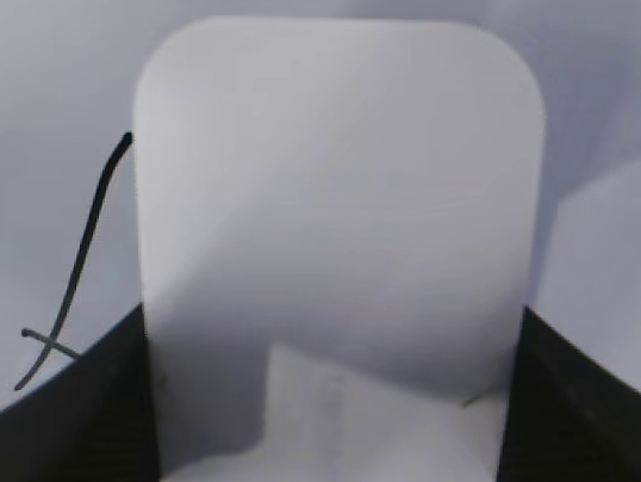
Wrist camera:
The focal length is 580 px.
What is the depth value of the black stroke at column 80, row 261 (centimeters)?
15.1 cm
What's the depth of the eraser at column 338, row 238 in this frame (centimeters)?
8.8 cm
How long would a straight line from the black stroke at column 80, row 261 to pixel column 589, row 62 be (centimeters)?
13.4 cm
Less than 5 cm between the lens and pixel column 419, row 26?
no
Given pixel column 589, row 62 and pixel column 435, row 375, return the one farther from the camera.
pixel column 589, row 62
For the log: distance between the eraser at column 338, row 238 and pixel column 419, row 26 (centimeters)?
3.3 cm
